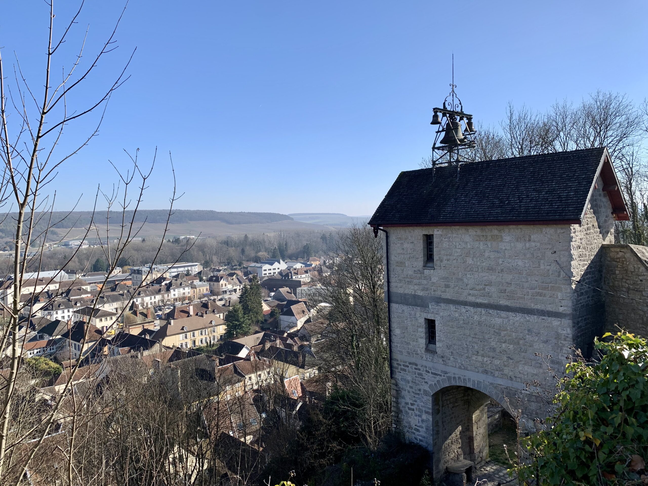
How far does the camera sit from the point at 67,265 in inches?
130

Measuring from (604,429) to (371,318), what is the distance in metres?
17.2

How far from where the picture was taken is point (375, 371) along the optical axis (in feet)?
52.3

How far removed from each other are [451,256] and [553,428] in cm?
631

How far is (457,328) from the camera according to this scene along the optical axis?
10.3m

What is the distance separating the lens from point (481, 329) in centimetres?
991

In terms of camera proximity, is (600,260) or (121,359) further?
(121,359)

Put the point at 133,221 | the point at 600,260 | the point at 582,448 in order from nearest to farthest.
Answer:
the point at 133,221
the point at 582,448
the point at 600,260

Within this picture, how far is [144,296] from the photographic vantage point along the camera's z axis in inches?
2820

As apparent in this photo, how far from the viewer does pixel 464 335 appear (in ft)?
33.5

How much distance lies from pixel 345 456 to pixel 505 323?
19.6ft

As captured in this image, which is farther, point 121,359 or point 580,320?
point 121,359

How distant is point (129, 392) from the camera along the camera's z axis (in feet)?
38.0

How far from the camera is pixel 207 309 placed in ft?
180

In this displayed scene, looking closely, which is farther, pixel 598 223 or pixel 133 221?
pixel 598 223

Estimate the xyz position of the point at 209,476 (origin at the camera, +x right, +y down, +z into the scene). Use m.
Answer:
(-2.79, 5.70, 10.23)

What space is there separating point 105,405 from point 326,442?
1126cm

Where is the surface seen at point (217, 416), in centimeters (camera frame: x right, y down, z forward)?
(-284, 462, 1113)

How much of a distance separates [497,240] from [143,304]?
7027 centimetres

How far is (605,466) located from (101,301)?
60.5m

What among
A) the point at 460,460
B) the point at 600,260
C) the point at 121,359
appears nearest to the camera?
the point at 600,260

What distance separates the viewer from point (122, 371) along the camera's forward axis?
1622 cm

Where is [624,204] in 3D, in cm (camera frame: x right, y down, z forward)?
(723, -92, 1009)
